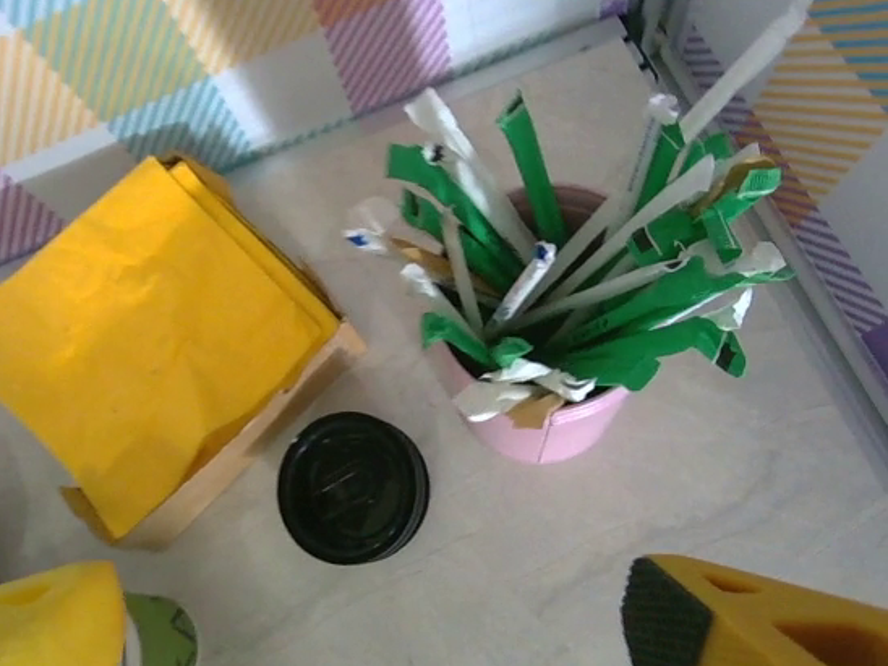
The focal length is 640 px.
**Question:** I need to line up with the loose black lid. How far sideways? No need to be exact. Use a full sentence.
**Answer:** I need to move sideways to line up with the loose black lid, and the move is 10 millimeters left.

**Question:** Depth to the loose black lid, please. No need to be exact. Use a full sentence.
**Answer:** The z-distance from the camera to the loose black lid is 395 millimeters.

